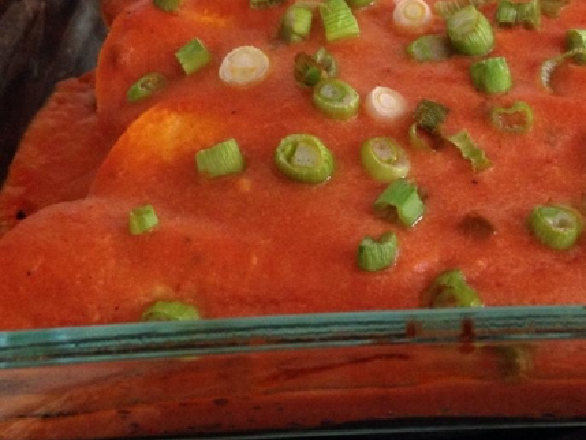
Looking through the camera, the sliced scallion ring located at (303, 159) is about 0.31 metres away.
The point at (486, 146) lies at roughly 0.32 metres from the camera.
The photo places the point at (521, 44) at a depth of 0.35 metres.
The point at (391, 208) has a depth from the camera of 0.31 metres.
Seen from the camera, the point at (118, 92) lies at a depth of 0.35 metres.
